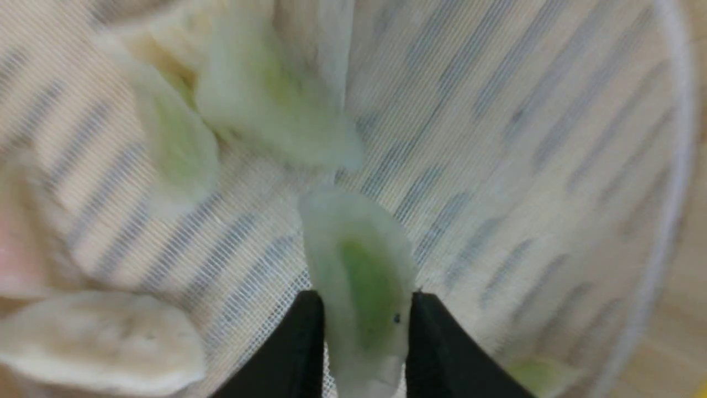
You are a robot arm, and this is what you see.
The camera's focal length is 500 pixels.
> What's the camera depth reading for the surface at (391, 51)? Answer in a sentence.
Measured from the camera, the surface at (391, 51) is 145 mm away.
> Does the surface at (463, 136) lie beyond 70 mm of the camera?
yes
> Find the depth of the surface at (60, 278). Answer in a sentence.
The surface at (60, 278) has a depth from the camera of 148 mm.
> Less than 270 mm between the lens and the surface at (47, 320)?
yes
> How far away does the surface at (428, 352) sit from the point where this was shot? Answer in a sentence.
The surface at (428, 352) is at a depth of 91 mm.
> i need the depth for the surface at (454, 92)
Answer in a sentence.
The scene depth at the surface at (454, 92) is 150 mm.
